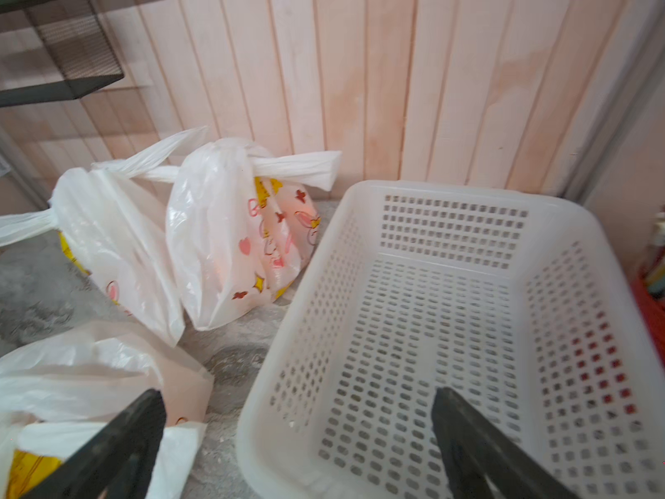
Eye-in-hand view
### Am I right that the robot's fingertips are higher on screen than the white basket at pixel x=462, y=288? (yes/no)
No.

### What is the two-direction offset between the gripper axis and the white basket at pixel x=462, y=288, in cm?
Right: 21.4 cm / down: 12.5 cm.

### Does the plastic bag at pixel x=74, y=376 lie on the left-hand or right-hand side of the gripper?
Left.

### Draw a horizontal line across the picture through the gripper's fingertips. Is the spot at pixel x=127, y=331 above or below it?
Above.

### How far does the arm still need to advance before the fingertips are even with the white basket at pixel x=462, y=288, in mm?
249 mm.

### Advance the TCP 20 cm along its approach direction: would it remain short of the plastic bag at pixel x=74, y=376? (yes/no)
No.

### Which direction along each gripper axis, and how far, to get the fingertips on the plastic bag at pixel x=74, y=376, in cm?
Left: 20.4 cm / down: 12.1 cm / forward: 11.0 cm.

